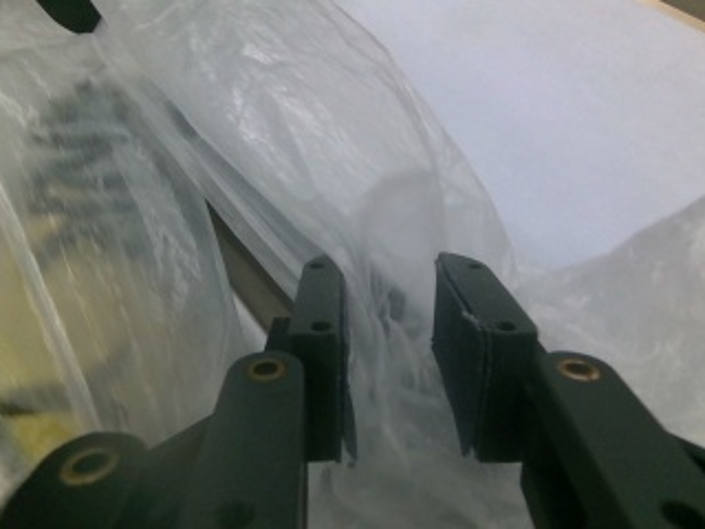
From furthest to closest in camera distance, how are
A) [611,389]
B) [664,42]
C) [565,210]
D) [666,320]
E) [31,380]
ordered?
[664,42], [565,210], [666,320], [31,380], [611,389]

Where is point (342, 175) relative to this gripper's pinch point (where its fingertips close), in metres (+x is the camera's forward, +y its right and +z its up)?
(0.087, -0.012, 0.043)

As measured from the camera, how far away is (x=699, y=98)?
28.4 centimetres

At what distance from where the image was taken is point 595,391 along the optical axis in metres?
0.063

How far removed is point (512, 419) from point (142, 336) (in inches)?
5.29

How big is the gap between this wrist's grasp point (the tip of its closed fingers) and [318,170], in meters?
0.102

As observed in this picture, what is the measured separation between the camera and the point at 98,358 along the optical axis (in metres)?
0.162

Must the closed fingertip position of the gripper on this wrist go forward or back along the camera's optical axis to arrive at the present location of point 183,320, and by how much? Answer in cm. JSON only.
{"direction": "forward", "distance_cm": 5.6}

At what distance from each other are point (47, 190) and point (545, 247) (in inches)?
8.42

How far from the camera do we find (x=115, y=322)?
0.168 metres

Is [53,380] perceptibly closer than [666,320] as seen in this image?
Yes

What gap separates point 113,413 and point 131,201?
87 mm

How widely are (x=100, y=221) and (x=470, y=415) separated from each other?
0.558ft

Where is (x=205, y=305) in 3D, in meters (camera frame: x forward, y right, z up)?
(0.171, -0.052, -0.015)

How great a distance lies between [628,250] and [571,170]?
0.052 m

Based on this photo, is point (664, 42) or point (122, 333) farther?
point (664, 42)

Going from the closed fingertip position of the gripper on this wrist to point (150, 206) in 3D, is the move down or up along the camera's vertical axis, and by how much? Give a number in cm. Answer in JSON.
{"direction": "up", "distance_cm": 3.0}

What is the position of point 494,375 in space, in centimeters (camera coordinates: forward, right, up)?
(7.3, 2.2, -1.7)

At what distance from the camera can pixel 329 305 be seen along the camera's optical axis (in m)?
0.084

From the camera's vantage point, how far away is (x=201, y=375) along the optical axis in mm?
161

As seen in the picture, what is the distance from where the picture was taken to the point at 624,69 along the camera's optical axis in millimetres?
298

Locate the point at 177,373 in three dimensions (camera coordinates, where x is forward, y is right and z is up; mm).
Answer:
(160, -59, -37)

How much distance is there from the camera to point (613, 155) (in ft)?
0.822

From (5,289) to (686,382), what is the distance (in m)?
0.249

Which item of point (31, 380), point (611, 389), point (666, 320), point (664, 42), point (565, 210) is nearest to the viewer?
point (611, 389)

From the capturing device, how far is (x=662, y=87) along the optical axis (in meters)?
0.289

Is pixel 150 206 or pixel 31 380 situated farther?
pixel 150 206
